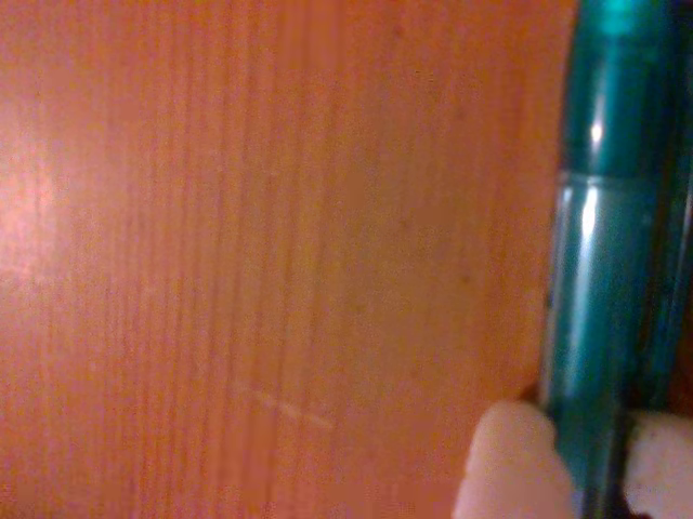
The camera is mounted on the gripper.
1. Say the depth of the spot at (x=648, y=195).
Approximately 0.049 m
